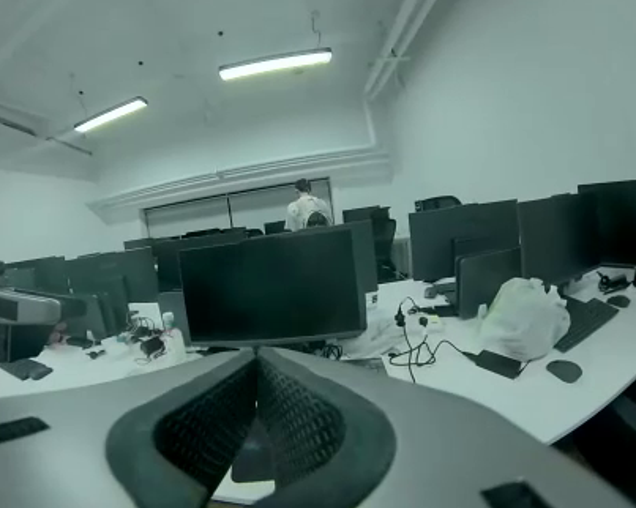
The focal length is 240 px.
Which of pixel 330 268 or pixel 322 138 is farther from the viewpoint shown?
pixel 322 138

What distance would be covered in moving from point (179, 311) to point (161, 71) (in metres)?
3.176

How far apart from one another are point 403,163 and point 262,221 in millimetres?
2424

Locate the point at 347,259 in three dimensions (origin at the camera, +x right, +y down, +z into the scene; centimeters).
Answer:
(8.7, 1.6, 70.6)

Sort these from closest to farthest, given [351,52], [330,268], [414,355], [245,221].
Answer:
[330,268], [414,355], [351,52], [245,221]

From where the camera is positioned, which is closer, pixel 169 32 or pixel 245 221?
pixel 169 32

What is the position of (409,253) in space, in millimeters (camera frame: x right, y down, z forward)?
(1355, 0, 3566)

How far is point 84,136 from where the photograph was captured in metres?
2.675

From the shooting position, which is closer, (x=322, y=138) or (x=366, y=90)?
(x=366, y=90)

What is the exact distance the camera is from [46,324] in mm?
133

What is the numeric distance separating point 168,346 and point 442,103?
3033 millimetres

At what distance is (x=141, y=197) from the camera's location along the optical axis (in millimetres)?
3233

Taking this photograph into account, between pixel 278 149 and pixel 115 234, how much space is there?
349.4 cm

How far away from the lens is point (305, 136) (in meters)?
3.382

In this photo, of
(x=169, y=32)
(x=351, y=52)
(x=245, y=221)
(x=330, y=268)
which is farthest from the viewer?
(x=245, y=221)

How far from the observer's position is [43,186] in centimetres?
205.9

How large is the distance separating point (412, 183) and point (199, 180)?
10.212ft

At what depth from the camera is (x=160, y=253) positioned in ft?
3.661

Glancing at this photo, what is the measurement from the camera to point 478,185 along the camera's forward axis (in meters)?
2.036

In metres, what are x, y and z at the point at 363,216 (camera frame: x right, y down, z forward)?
(0.661, -0.522, 3.444)

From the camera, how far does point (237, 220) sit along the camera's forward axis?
394.6 centimetres

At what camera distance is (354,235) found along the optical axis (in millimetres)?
1061

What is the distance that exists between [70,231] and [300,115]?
429.3cm
